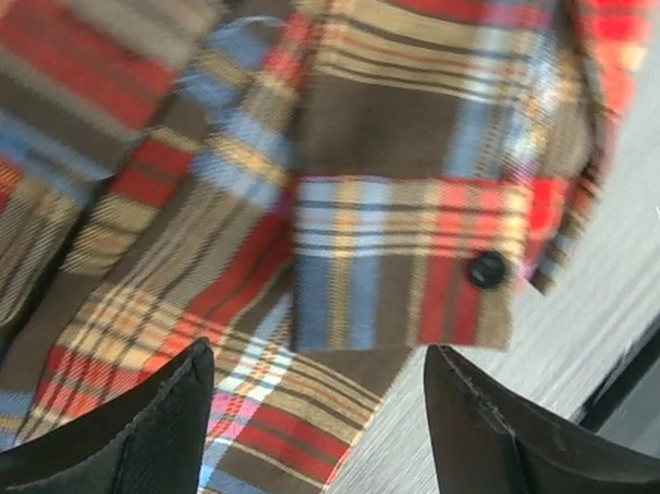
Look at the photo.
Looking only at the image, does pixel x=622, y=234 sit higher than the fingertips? Yes.
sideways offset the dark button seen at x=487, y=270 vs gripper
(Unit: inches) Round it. My estimate is 2 in right.
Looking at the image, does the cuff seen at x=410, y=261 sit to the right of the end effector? Yes.
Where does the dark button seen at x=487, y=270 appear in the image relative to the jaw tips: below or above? The dark button seen at x=487, y=270 appears above the jaw tips in the image.
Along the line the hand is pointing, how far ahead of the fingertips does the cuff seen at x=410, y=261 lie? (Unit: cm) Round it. 3 cm along the approach axis.
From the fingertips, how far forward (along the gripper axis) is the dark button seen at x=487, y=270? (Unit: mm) Something like 32 mm.
